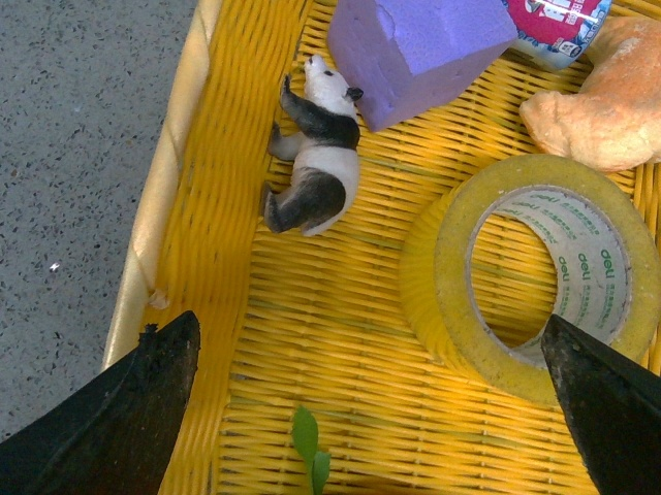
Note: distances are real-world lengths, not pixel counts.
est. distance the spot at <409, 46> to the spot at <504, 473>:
0.213 meters
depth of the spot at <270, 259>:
0.208 meters
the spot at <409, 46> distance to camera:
0.169 meters
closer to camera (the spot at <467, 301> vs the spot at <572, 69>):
the spot at <467, 301>
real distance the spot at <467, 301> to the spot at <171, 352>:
0.126 meters
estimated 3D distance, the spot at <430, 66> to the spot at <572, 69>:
0.144 meters
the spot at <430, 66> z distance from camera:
0.170 meters
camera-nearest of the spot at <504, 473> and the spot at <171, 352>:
the spot at <171, 352>
